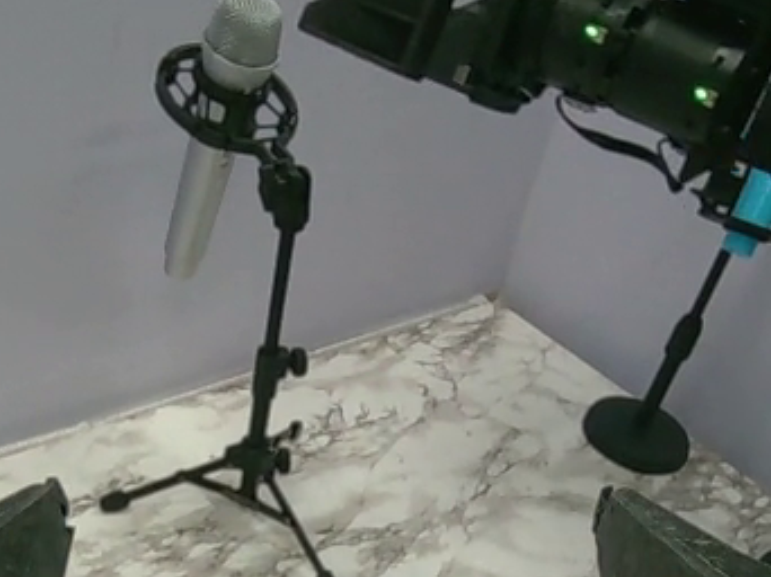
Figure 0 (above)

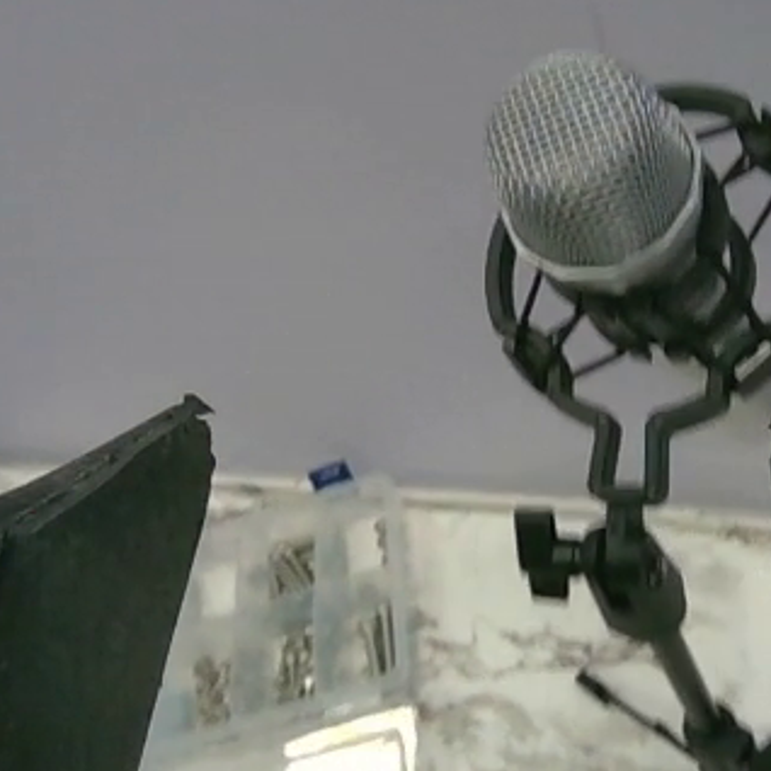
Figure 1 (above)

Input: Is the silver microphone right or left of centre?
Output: right
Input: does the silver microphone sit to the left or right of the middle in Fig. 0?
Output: left
